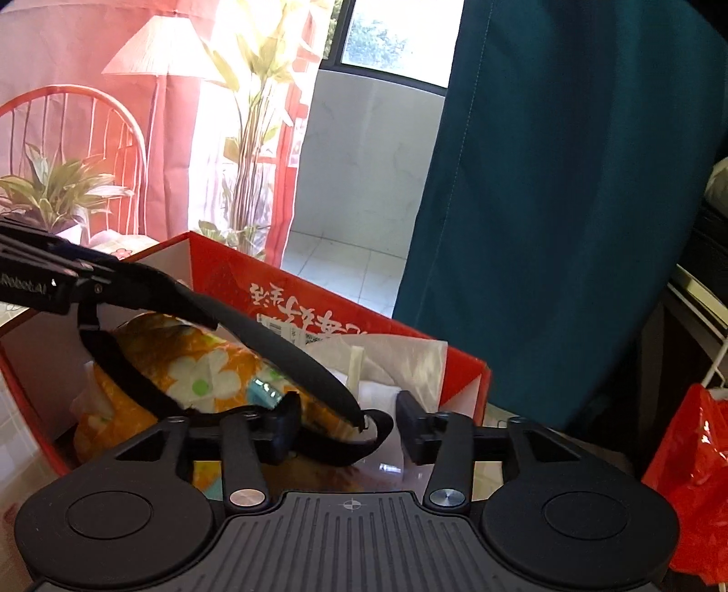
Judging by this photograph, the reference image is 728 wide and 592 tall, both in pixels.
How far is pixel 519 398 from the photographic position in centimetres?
38.4

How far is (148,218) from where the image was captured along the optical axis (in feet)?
1.928

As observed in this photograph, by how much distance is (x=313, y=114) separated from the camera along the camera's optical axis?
169.4 centimetres

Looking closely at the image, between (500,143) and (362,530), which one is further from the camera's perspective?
(500,143)

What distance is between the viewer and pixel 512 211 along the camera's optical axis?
0.960 feet

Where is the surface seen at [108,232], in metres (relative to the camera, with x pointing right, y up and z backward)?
(-0.457, 0.162, -0.511)

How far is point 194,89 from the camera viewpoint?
506 millimetres

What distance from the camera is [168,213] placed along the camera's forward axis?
2.059ft

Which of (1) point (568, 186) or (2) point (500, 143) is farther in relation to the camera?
(2) point (500, 143)

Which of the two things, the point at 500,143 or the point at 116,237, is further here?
the point at 116,237

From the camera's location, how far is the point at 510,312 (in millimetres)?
340

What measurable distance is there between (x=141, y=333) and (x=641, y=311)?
45.2 centimetres

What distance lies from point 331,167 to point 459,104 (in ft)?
5.593

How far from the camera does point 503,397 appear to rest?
394mm

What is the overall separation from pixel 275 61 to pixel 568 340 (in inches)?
32.66

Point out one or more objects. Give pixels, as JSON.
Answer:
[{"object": "red plastic bag", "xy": [691, 478]}, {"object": "black strap", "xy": [282, 351]}, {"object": "orange floral cloth", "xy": [200, 364]}]

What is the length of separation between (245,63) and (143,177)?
0.339m

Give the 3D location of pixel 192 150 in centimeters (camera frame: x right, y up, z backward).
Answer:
(-32.9, 35.1, -59.6)
